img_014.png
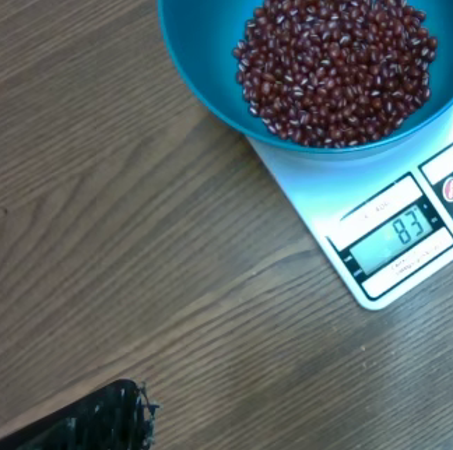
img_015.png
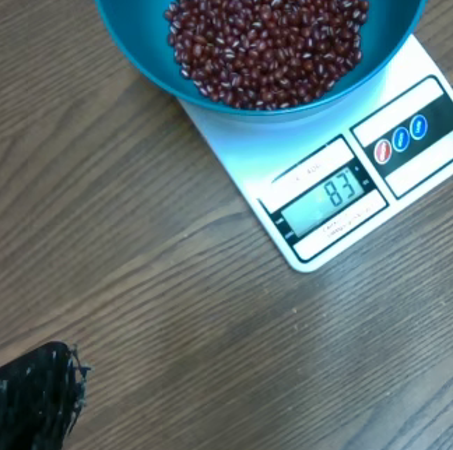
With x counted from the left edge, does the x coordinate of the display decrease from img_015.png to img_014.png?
No

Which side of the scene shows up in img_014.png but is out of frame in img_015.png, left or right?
Left

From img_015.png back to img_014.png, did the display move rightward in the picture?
Yes

